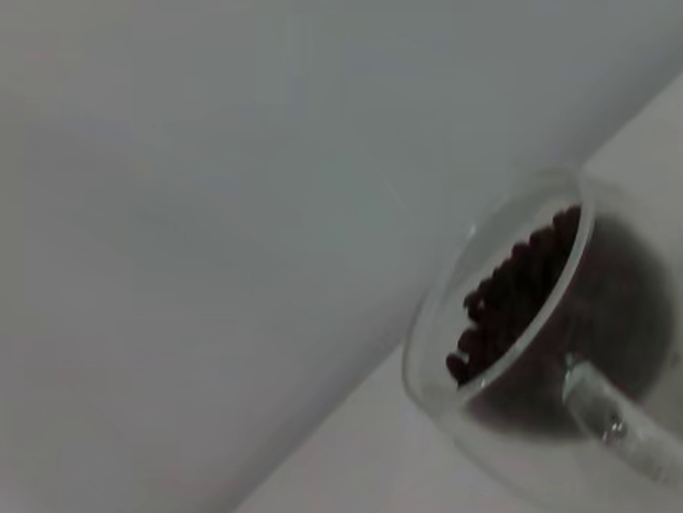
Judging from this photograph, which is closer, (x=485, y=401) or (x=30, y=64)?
(x=485, y=401)

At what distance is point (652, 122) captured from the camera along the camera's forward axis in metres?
0.444

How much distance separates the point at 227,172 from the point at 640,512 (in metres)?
0.285

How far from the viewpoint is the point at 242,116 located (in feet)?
1.640

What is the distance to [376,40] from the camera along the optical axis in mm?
478

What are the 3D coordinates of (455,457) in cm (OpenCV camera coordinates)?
(4.7, 8.3, 42.6)

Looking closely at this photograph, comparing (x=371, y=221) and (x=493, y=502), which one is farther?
(x=371, y=221)

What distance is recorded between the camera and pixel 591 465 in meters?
0.299

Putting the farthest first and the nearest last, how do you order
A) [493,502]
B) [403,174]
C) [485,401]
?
[403,174], [493,502], [485,401]

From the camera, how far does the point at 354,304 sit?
565mm

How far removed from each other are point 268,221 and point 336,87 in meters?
0.085

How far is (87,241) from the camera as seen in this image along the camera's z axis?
0.540m

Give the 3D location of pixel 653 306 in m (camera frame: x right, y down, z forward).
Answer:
(0.086, 0.014, 0.281)

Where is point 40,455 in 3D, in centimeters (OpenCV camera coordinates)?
(-18.1, 12.0, 62.6)

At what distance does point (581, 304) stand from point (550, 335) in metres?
0.013

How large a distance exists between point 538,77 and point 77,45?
22.2 cm

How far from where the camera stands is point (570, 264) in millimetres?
270

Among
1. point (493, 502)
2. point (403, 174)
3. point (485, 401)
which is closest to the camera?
point (485, 401)

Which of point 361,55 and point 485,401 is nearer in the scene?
point 485,401

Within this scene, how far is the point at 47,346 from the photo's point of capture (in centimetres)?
57.9

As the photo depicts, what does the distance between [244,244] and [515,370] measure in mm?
293

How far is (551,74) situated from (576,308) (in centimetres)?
24.5

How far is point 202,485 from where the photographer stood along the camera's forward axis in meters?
0.641
